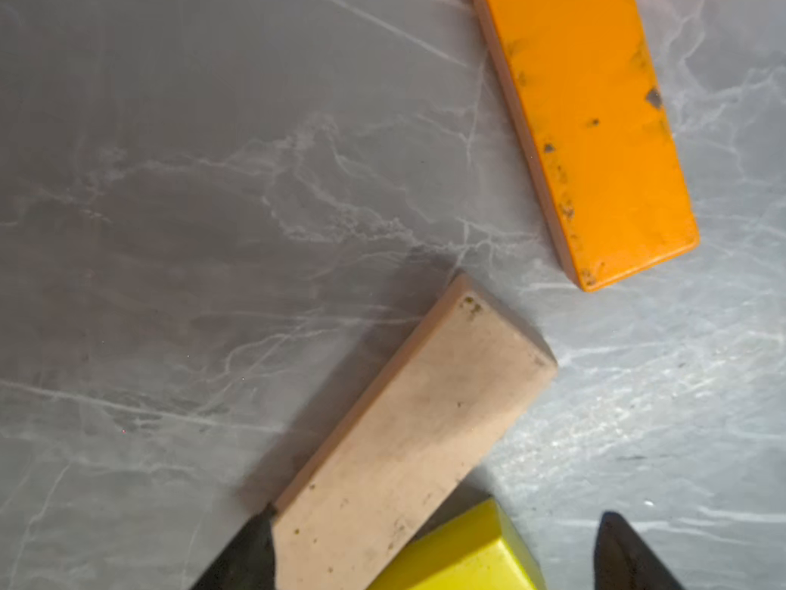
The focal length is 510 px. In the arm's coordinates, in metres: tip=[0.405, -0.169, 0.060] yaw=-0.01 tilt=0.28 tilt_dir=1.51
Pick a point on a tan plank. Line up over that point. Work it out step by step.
Tan plank: at (471, 367)
Going straight down, the gripper lands at: (437, 456)
Error right in the image ~ 0.008 m
Error up in the image ~ 0.022 m
Image right, in the arm's axes = (cos(yaw), sin(yaw)) = (cos(-0.01), sin(-0.01)) = (1.000, -0.010)
Image up, in the arm's axes = (-sin(yaw), cos(yaw)) = (0.010, 1.000)
Move = error right * image right + error up * image up = 0.008 * (1.000, -0.010) + 0.022 * (0.010, 1.000) = (0.008, 0.022) m
Target = tip + move = (0.405, -0.169) + (0.008, 0.022) = (0.413, -0.147) m
Distance to move = sqrt(0.008**2 + 0.022**2) = 0.023 m
Lined up to begin with (within 0.02 m)? 0.023 >= 0.02, so no
